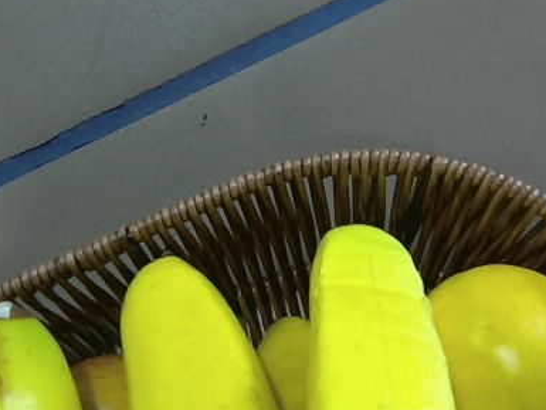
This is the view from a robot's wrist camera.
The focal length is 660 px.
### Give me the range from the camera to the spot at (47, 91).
Roughly 28.4 centimeters.

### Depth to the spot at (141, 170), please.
The camera is 27.5 centimeters from the spot at (141, 170).

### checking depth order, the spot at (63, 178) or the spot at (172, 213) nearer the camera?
The spot at (172, 213).

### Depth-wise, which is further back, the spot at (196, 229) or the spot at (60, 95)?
The spot at (60, 95) is the more distant one.

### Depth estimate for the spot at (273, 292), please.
It's about 25.4 centimeters away.

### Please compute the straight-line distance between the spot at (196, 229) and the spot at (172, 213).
Around 1.2 centimeters.

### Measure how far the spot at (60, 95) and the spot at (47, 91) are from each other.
I'd say 0.6 centimeters.

